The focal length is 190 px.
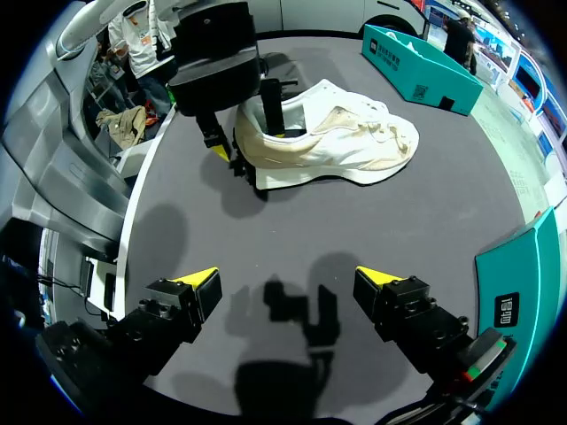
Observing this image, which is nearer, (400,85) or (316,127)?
(316,127)

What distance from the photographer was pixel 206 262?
232 millimetres

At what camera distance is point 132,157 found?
26.99 inches

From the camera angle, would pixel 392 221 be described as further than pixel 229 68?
Yes

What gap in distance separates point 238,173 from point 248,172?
16 millimetres

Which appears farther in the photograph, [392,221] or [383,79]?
[383,79]

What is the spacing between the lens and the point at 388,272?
0.207 metres

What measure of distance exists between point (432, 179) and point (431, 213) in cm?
7.3

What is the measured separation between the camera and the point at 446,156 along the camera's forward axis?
0.280 metres

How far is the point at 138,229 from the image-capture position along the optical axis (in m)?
0.264

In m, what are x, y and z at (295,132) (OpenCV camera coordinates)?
(0.013, -0.115, 0.286)

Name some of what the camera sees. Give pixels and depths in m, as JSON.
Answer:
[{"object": "dark table", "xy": [371, 221], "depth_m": 0.239}]

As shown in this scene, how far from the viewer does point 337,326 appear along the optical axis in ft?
0.604

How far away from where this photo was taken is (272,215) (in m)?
0.255

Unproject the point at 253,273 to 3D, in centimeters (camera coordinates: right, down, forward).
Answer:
(-4.2, 8.7, 22.2)

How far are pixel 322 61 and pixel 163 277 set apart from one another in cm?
69.4

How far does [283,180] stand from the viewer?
0.264 meters

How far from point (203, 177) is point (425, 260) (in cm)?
37.3
